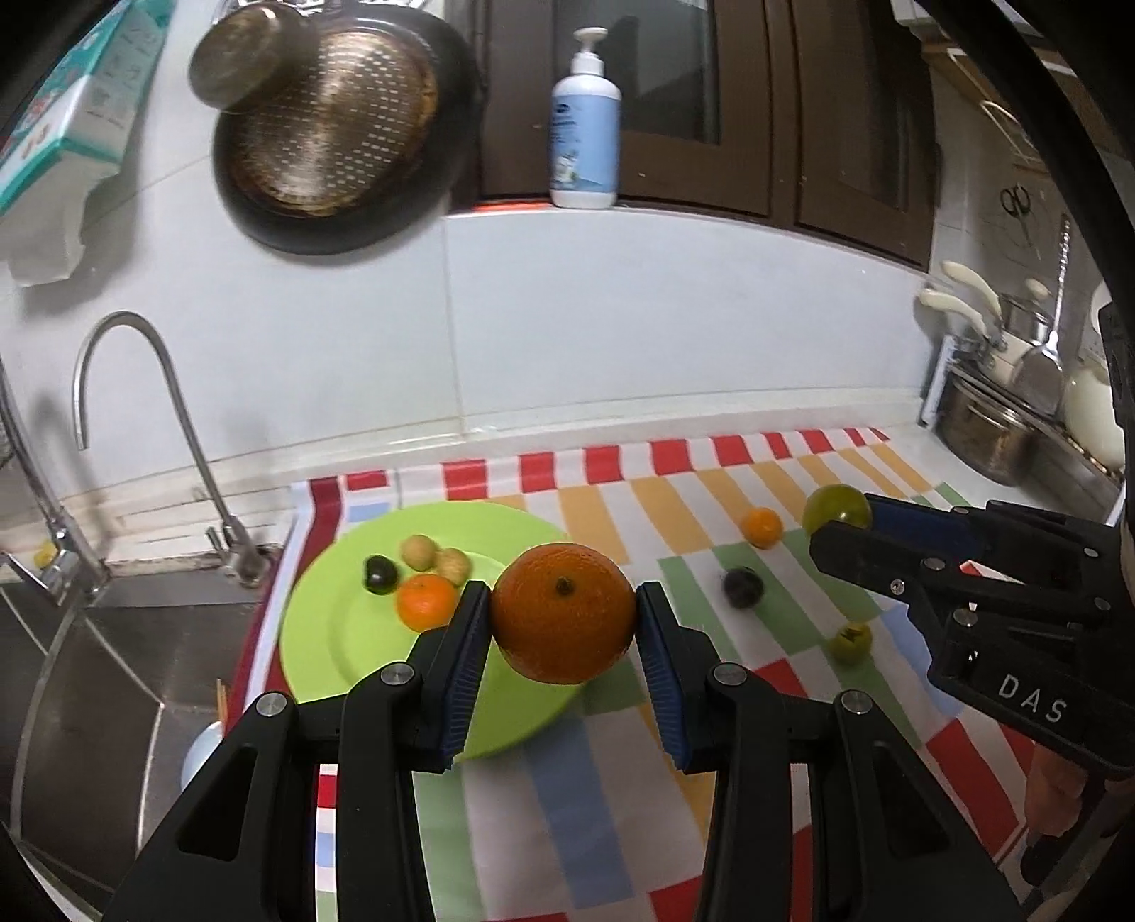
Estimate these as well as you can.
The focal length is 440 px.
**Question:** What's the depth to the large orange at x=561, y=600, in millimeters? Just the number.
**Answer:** 95

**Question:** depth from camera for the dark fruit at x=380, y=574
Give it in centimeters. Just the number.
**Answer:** 28.0

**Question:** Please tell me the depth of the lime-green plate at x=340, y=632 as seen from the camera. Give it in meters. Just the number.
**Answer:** 0.255

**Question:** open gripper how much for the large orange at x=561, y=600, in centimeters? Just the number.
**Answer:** 3.5

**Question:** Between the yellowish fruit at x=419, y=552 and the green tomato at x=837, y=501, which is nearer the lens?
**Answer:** green tomato

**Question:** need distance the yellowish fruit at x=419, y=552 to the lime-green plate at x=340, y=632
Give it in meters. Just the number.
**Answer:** 0.083

